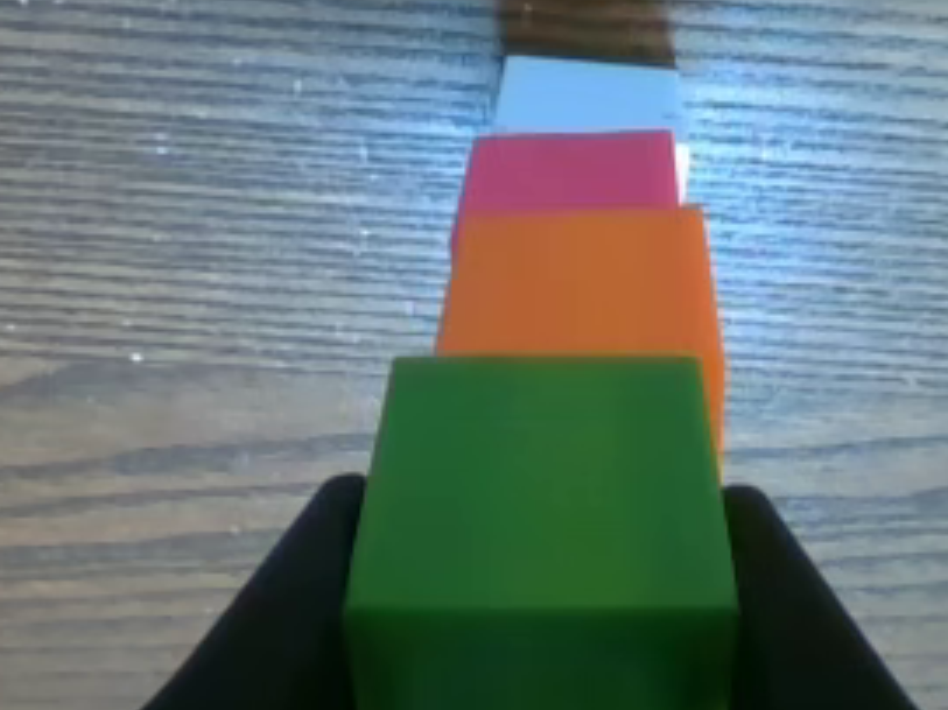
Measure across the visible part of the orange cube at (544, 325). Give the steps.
Physical size ≈ 2.6 cm
Edges: (442, 325), (718, 325)
Size in pixels = 718 - 442 = 276 px
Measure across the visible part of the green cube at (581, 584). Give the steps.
Physical size ≈ 2.5 cm
Edges: (351, 584), (732, 584)
Size in pixels = 732 - 351 = 381 px
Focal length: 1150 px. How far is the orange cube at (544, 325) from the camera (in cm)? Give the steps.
Depth = focal length × physical size / size in pixels = 1150 × 2.6 / 276 = 10.8 cm
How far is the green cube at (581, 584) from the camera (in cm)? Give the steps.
Depth = focal length × physical size / size in pixels = 1150 × 2.5 / 381 = 7.5 cm
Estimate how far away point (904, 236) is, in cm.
18.2
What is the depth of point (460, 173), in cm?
17.9
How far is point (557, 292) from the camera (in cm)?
11.0
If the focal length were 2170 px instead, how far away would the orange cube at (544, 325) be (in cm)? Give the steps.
Depth = focal length × physical size / size in pixels = 2170 × 2.6 / 276 = 20.4 cm
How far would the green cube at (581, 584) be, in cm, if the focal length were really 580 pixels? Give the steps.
Depth = focal length × physical size / size in pixels = 580 × 2.5 / 381 = 3.8 cm
